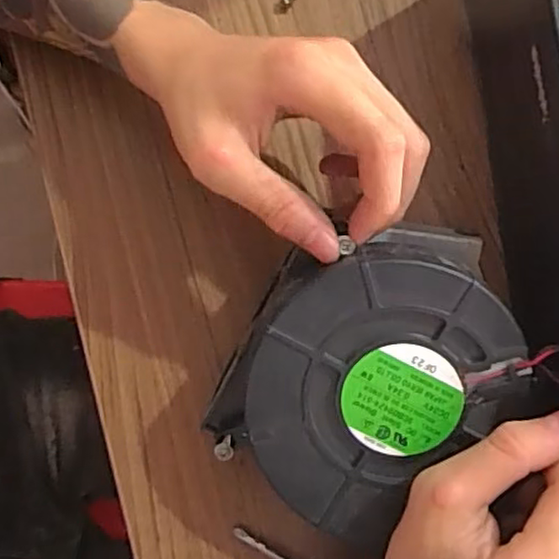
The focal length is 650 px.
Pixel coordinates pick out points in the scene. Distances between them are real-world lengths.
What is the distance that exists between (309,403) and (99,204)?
0.171 meters

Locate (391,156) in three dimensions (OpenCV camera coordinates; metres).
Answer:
(0.041, -0.044, 0.236)

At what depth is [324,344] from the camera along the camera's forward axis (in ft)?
0.847

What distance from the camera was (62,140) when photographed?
368 millimetres

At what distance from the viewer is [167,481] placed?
1.077ft

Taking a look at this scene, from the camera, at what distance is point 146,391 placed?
336 mm

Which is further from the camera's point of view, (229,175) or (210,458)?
(210,458)

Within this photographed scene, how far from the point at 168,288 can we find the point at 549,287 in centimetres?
19.3

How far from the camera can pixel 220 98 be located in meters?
0.259

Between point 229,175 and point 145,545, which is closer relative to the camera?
point 229,175

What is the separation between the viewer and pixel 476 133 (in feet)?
1.166

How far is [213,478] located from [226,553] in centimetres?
3.6

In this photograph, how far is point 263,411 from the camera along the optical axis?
26.9 centimetres

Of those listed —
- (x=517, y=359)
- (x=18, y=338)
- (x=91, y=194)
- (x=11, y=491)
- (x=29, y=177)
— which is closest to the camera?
(x=517, y=359)

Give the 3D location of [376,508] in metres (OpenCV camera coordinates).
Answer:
(0.041, 0.097, 0.274)

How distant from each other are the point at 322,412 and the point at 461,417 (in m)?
0.056

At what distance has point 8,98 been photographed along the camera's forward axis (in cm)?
121.6

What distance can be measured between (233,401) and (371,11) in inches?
8.99

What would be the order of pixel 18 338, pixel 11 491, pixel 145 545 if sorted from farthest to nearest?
pixel 18 338
pixel 11 491
pixel 145 545

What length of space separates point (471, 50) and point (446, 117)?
43mm

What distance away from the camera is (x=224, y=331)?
338 millimetres

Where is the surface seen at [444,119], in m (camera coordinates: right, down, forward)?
(0.089, -0.086, 0.354)
